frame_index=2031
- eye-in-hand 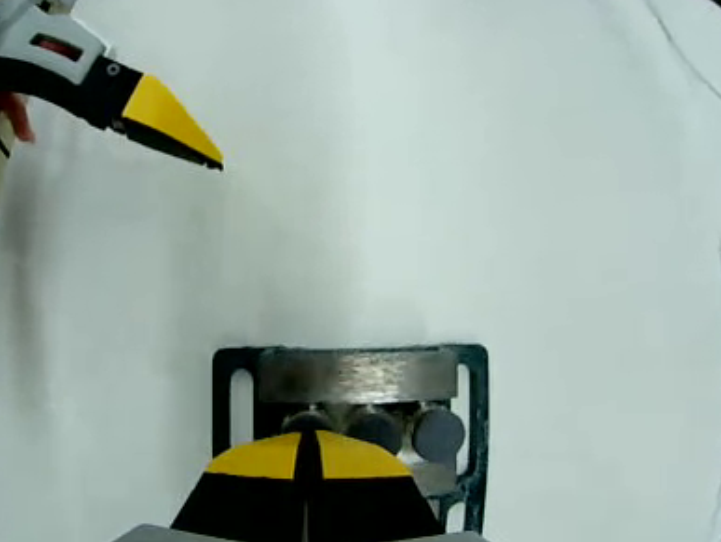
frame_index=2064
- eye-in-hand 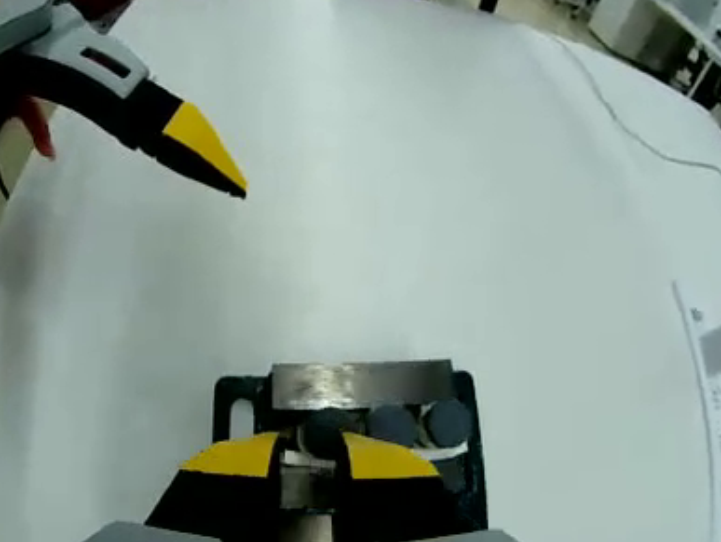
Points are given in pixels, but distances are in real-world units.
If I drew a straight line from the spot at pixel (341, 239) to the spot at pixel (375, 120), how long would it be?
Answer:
approx. 122 mm
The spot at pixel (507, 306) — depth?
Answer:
approx. 244 mm
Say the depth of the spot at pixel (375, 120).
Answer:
approx. 304 mm
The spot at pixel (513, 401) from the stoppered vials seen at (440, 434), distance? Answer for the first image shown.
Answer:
approx. 90 mm
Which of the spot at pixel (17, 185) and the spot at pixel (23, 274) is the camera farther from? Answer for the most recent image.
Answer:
the spot at pixel (17, 185)
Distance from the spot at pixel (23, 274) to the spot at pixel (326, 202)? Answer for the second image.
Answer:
approx. 209 mm
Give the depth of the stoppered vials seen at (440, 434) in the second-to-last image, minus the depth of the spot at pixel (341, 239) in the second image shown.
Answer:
-118 mm
